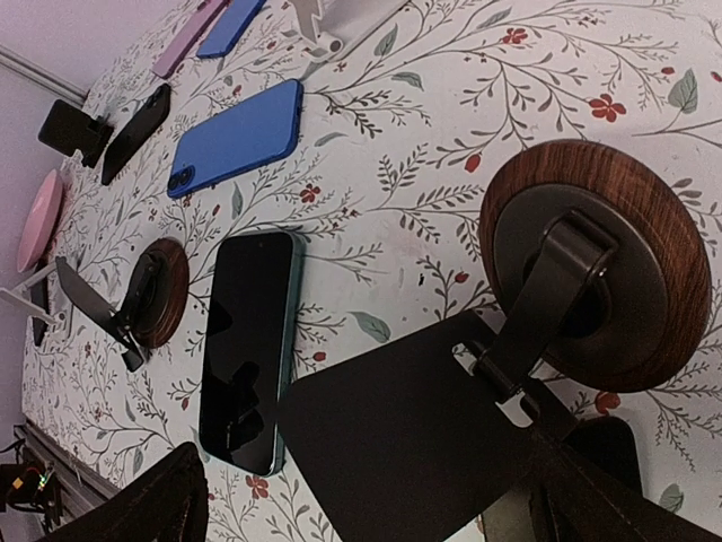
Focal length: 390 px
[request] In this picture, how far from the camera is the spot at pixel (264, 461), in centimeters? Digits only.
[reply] 19.6
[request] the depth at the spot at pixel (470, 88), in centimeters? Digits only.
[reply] 19.9
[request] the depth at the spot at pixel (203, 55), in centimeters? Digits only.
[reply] 36.2
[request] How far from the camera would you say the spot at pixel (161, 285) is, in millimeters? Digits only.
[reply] 275
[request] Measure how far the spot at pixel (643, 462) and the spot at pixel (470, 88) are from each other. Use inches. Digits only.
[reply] 8.2
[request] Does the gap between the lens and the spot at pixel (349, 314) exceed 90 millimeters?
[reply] Yes.
